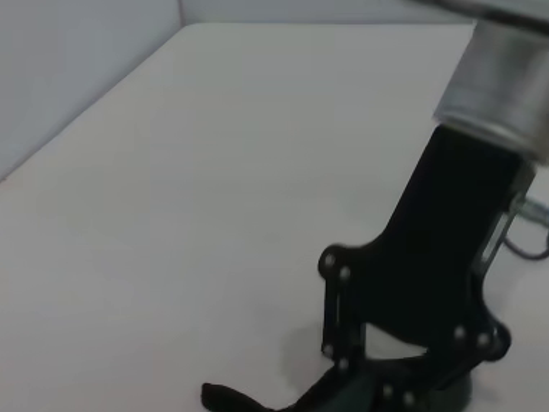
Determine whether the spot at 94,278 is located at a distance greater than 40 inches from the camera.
no
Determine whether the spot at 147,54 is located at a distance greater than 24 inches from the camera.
yes
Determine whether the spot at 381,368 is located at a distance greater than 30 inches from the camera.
no
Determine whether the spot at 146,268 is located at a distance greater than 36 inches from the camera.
no
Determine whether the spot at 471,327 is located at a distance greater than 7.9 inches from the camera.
yes
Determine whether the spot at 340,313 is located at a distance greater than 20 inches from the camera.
no
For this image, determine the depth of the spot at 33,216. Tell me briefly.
24.8 inches or so.
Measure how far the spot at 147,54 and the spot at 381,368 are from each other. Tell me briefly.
I get 23.3 inches.
